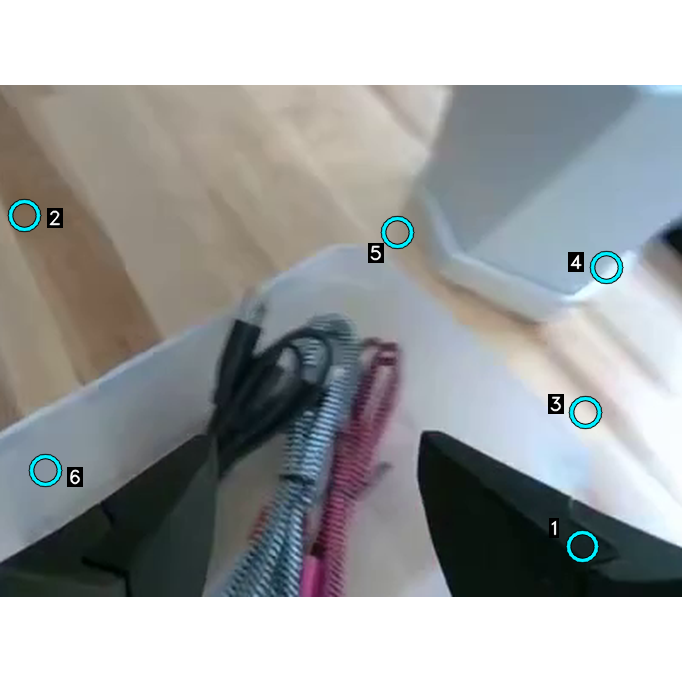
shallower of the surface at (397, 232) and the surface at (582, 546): surface at (582, 546)
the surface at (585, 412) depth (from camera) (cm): 30
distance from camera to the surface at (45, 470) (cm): 21
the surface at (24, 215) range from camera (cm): 29
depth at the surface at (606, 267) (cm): 30
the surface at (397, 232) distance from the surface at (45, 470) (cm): 24
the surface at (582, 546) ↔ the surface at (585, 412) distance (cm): 26
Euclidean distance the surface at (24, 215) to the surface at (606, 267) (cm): 31
